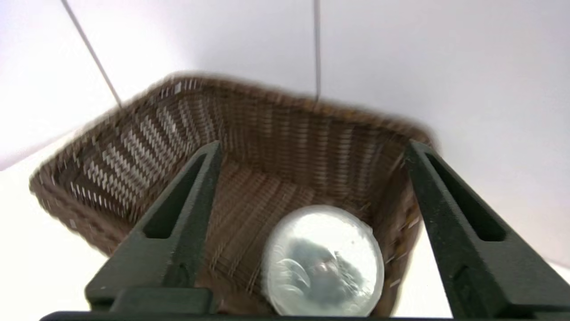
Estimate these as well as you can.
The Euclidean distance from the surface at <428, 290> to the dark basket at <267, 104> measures 222 mm.
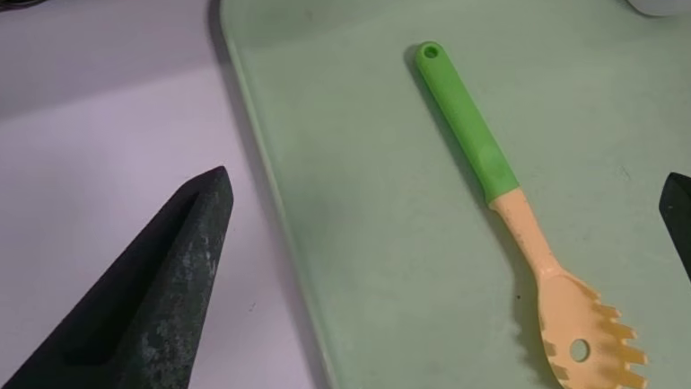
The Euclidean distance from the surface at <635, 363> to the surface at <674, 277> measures 44 mm.
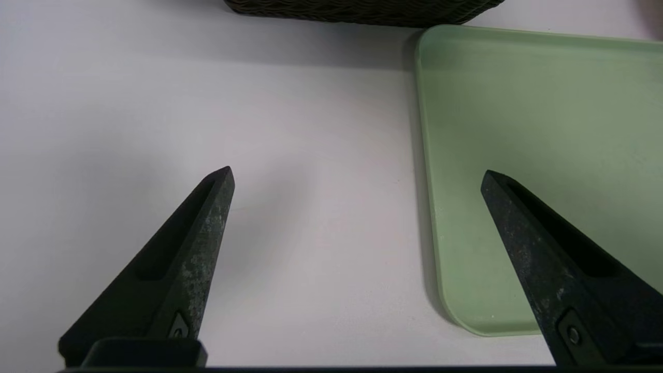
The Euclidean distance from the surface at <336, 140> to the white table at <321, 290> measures 118 mm.
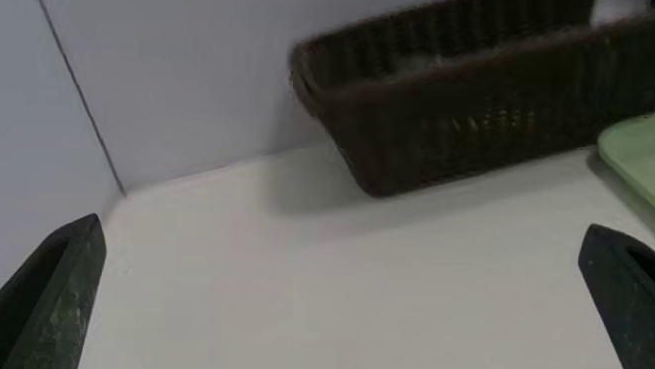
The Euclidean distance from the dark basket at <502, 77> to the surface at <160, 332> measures 286 mm.
